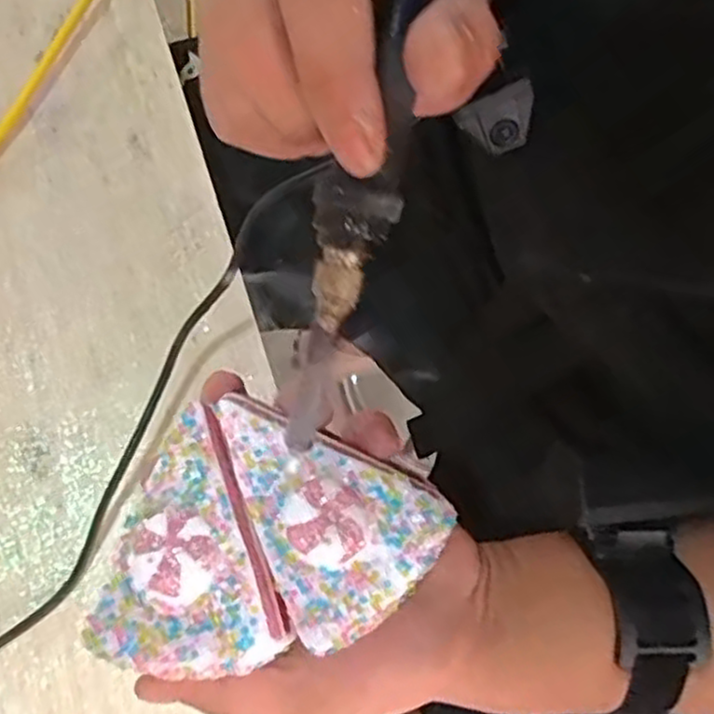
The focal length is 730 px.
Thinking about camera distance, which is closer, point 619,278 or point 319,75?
point 319,75

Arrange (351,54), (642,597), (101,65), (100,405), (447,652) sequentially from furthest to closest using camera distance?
(101,65) > (100,405) > (642,597) > (447,652) > (351,54)

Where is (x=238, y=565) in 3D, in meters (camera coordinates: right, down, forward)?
(-0.041, 0.068, 0.250)

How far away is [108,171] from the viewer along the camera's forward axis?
43.6cm

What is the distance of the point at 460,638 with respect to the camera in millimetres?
288

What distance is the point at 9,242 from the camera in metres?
0.420

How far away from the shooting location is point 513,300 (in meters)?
0.368

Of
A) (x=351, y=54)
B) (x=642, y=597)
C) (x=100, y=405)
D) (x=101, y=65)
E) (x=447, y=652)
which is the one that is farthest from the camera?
(x=101, y=65)

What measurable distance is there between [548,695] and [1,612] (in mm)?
269

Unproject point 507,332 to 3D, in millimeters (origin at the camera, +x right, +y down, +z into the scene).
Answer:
(76, -15, 387)

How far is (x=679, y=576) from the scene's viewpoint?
31.4 cm

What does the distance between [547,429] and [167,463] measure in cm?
22.3

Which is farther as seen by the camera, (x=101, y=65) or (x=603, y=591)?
(x=101, y=65)

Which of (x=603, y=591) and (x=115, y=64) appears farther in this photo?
(x=115, y=64)

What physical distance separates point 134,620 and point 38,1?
16.27 inches

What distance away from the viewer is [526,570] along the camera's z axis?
311 mm

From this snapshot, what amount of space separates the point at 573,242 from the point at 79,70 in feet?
1.093

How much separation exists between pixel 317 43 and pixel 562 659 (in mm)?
249

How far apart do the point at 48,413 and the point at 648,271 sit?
1.030 ft

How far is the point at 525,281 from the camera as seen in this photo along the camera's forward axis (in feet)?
1.155

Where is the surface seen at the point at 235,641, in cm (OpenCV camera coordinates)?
(-4.0, 9.0, 24.3)

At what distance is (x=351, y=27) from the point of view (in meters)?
0.160

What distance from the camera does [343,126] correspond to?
0.170 m
